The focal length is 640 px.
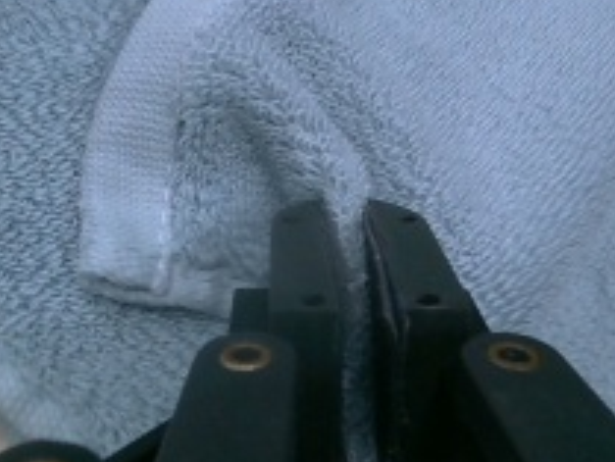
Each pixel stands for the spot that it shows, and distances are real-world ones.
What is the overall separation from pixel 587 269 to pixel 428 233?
0.057 m

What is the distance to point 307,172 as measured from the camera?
0.344 ft

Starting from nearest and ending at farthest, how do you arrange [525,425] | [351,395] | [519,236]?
[525,425]
[351,395]
[519,236]

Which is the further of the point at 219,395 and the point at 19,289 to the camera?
the point at 19,289

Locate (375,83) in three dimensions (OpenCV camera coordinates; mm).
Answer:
(14, -30, 130)

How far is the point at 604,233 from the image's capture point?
145mm

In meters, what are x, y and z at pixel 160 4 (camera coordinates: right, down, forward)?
(-0.029, -0.044, 0.122)

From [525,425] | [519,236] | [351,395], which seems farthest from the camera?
[519,236]

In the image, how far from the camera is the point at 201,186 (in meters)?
0.103

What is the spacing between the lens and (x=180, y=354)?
0.096 metres

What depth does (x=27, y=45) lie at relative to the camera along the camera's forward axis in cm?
11.3

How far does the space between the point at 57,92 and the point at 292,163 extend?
4.4 cm

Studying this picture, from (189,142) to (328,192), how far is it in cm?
2.4

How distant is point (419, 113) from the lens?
0.134 metres

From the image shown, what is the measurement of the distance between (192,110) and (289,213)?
0.024 metres

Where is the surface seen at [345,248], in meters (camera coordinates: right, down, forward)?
(0.006, 0.003, 0.100)

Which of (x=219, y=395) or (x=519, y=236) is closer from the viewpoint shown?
(x=219, y=395)

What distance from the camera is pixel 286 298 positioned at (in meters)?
0.079

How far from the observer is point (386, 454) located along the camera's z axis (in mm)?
85

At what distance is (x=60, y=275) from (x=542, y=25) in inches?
5.62

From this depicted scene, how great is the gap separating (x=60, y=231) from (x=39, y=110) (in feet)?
0.077

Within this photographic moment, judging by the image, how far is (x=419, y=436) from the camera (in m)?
0.080

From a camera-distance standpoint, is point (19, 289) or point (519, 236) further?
point (519, 236)
